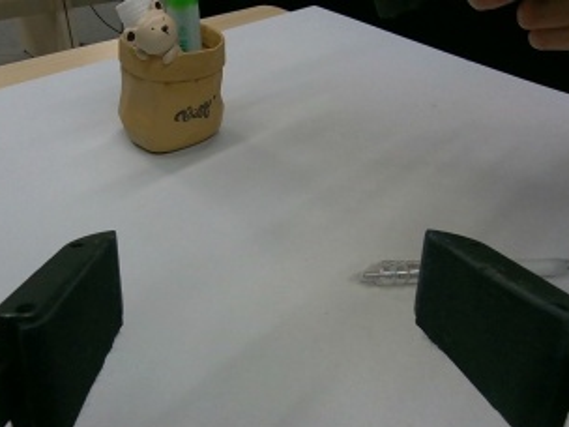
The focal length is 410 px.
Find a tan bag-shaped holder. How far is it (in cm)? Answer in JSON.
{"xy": [169, 100], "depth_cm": 29.2}
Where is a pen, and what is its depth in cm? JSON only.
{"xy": [390, 272], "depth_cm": 24.7}
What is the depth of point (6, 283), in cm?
22.3
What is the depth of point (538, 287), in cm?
7.1
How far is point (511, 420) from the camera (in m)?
0.074
